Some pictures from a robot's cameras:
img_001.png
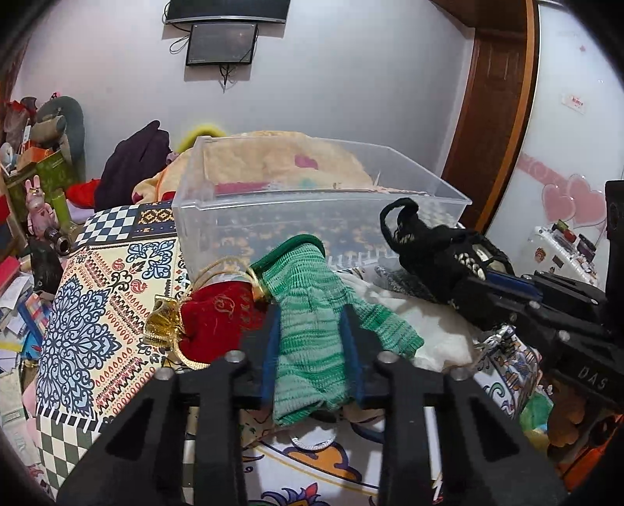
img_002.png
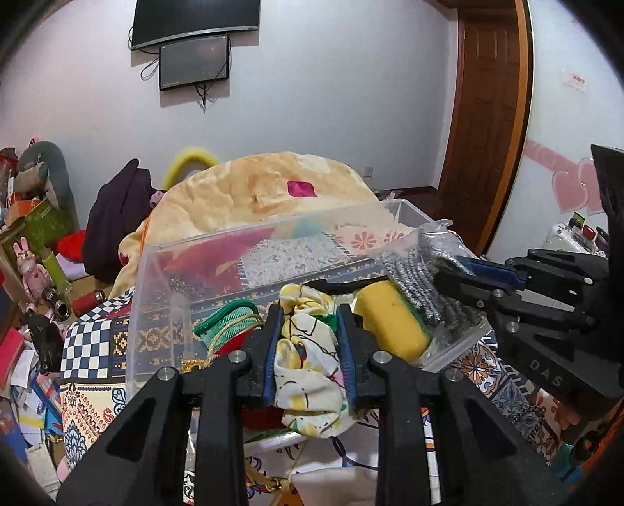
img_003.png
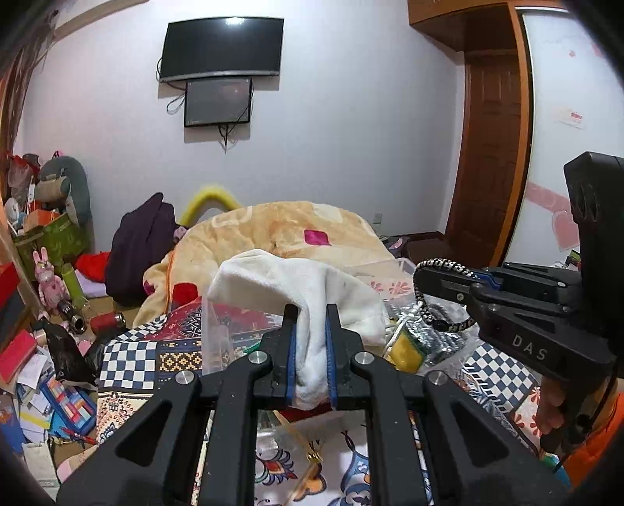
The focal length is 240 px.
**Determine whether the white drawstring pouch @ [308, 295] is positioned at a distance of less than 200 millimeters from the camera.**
yes

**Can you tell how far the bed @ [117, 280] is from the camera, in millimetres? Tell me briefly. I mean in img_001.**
I'd say 153 millimeters.

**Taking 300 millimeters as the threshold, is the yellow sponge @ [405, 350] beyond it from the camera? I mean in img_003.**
no

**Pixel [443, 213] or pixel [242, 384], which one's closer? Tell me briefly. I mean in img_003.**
That would be pixel [242, 384].

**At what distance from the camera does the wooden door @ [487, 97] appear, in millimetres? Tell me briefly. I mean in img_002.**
The wooden door @ [487, 97] sits about 1257 millimeters away.

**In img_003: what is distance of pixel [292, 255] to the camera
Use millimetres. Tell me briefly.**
Around 684 millimeters.

